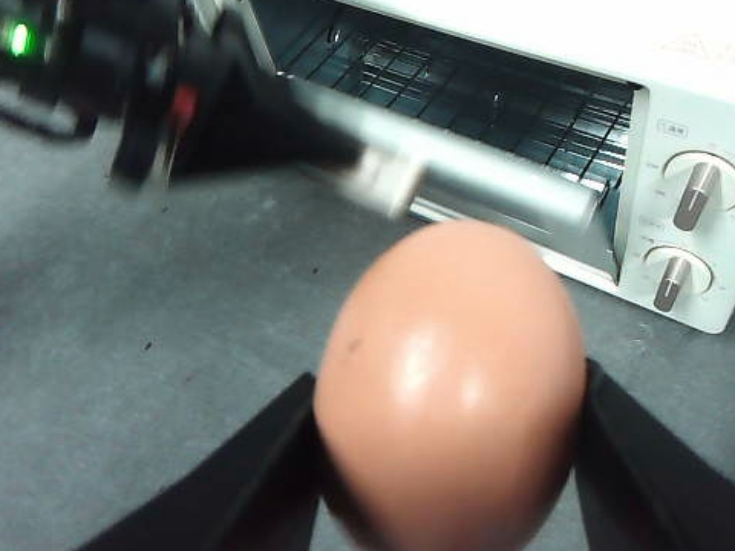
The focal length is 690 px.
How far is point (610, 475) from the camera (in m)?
0.092
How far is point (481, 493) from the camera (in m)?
0.094
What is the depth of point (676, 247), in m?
0.365
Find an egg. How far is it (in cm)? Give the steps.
Location: (450, 384)
Edges: (319, 376), (575, 425)
Apparent size = √((575 − 319)² + (425 − 376)²) = 261 px
Physical size ≈ 3.9 cm
Depth = focal length × physical size ÷ apparent size = 690 × 3.9 ÷ 261 = 10.3 cm
